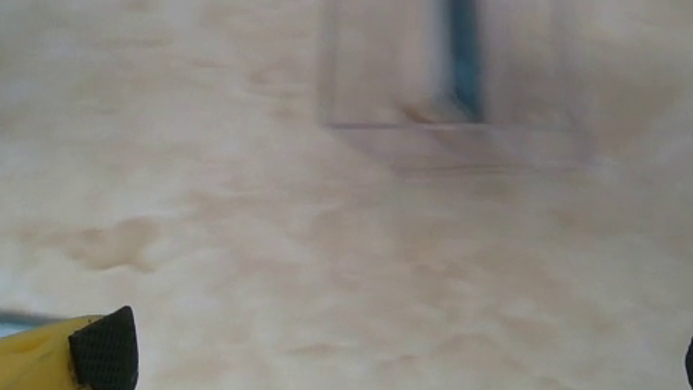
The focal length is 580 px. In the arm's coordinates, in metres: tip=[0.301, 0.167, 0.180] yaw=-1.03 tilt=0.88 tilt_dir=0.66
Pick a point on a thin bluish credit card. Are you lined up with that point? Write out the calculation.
Thin bluish credit card: at (459, 37)
Where the gripper would land if lowered vertically: (462, 370)
Gap right in the image ≈ 0.008 m
Gap up in the image ≈ 0.128 m
Image right, in the arm's axes = (cos(yaw), sin(yaw)) = (cos(-1.03), sin(-1.03)) = (0.515, -0.857)
Image up, in the arm's axes = (-sin(yaw), cos(yaw)) = (0.857, 0.515)
Move = gap right × image right + gap up × image up = 0.008 × (0.515, -0.857) + 0.128 × (0.857, 0.515) = (0.114, 0.059) m
Target = tip + move = (0.301, 0.167) + (0.114, 0.059) = (0.415, 0.226) m
Distance to move = √(0.114² + 0.059²) = 0.128 m
Lined up (within 0.02 m)? 0.128 ≥ 0.02, so no
